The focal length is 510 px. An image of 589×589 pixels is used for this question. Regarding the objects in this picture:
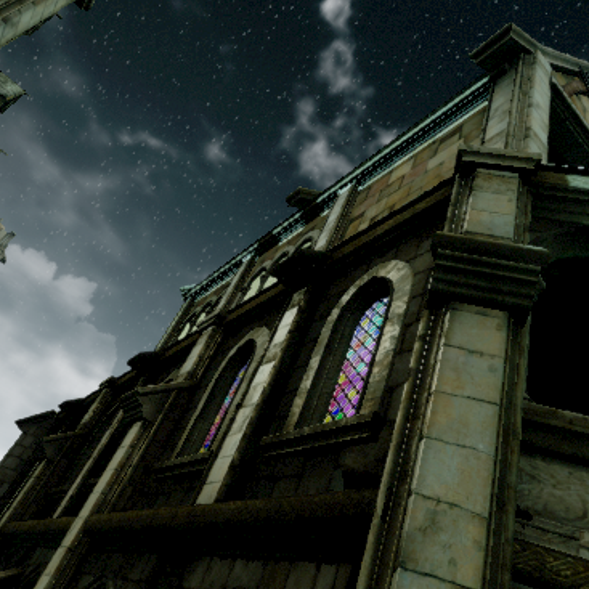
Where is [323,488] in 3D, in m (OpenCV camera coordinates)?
(0.24, 1.51, 3.98)

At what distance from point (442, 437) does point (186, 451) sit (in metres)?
4.61

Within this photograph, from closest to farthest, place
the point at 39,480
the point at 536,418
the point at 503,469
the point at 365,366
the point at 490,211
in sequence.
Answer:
the point at 503,469, the point at 536,418, the point at 490,211, the point at 365,366, the point at 39,480

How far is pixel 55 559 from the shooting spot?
20.6ft

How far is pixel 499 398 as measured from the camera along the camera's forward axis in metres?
3.01

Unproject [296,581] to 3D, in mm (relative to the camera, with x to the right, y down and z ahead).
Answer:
(20, 1809, 3225)

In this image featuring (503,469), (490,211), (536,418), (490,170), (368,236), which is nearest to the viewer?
(503,469)

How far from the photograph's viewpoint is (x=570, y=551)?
2.75 metres

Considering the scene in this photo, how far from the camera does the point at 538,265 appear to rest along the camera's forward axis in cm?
332

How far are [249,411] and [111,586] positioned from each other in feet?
6.90

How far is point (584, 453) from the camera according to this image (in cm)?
321

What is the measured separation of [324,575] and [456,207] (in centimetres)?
328

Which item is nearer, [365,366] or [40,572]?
[40,572]

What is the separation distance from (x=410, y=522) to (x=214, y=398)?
494 centimetres

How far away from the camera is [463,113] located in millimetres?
10017

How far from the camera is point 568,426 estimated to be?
10.7 feet

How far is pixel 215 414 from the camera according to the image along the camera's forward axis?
23.2ft

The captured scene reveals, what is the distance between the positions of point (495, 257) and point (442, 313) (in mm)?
523

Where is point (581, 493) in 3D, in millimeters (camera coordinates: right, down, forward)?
(1785, 1232, 3125)

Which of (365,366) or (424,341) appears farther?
(365,366)

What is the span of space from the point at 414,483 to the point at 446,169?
7.34 meters

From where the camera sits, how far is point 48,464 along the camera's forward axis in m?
10.9

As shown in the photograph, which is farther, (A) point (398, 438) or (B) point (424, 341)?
(B) point (424, 341)
